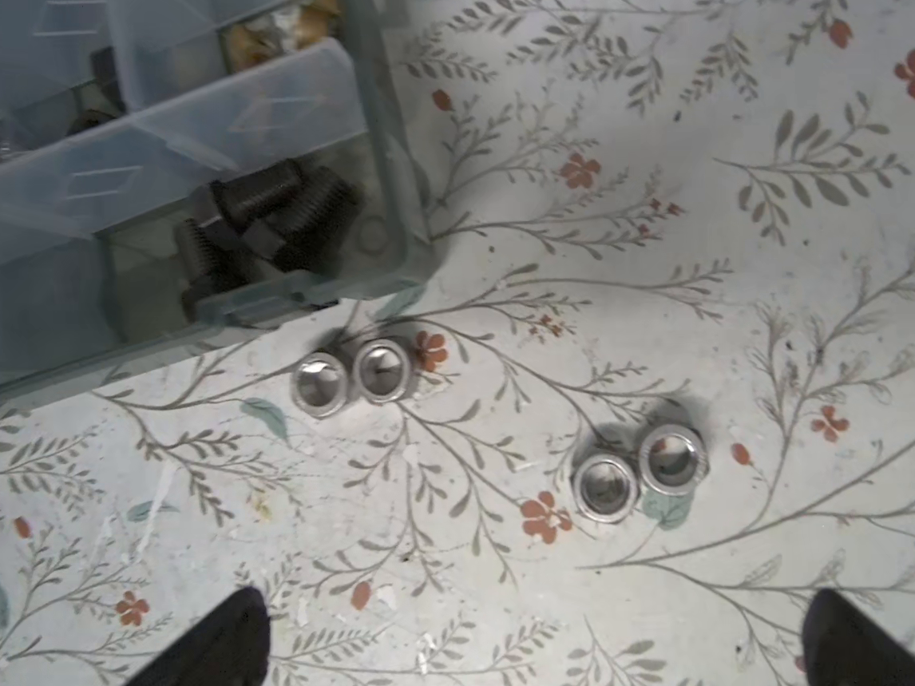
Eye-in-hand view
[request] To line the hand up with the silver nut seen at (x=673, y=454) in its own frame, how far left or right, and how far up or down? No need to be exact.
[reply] Right: 2 in; down: 2 in.
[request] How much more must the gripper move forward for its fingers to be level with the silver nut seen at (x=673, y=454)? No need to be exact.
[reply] 4 in.
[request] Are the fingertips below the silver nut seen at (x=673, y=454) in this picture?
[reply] Yes.
